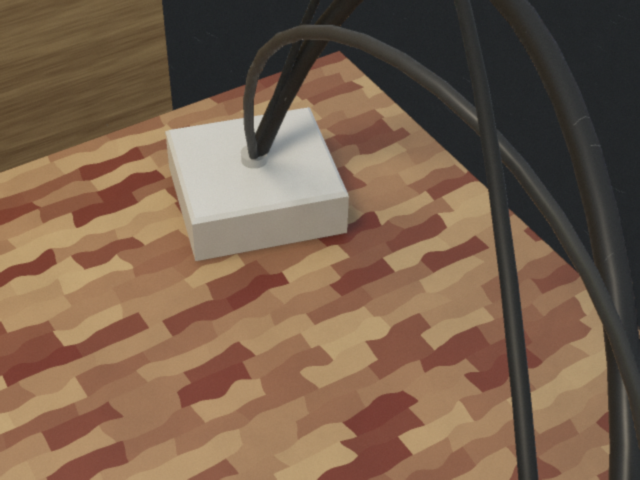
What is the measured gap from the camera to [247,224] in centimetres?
53.4

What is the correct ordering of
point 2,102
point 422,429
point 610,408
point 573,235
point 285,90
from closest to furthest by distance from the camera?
point 573,235
point 610,408
point 422,429
point 285,90
point 2,102

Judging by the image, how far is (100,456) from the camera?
0.463 m

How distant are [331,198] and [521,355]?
0.315 metres

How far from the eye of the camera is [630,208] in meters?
1.828

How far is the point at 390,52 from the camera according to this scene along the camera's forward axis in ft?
1.037

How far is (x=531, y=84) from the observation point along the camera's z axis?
2065 millimetres

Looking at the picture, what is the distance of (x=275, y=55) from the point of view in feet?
6.938

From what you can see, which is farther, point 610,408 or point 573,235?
point 610,408

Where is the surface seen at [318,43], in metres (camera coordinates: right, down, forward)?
(-0.001, -0.094, 0.517)

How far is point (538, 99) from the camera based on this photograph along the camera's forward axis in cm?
203.3

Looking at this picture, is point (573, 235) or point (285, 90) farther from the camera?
point (285, 90)

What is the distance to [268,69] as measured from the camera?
2.082 meters

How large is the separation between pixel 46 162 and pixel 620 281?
0.368m

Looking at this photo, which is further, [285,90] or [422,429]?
[285,90]

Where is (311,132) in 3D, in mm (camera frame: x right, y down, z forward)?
(-4, -57, 571)

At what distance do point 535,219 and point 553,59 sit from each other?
1.464m

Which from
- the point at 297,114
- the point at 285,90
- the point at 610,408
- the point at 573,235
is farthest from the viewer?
the point at 297,114

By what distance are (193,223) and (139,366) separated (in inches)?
2.93

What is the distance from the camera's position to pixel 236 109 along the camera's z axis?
0.631m

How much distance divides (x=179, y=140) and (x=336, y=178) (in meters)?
0.086

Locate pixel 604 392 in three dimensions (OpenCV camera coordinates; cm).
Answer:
(12.9, 6.9, 49.2)

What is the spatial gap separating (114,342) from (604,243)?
260 mm
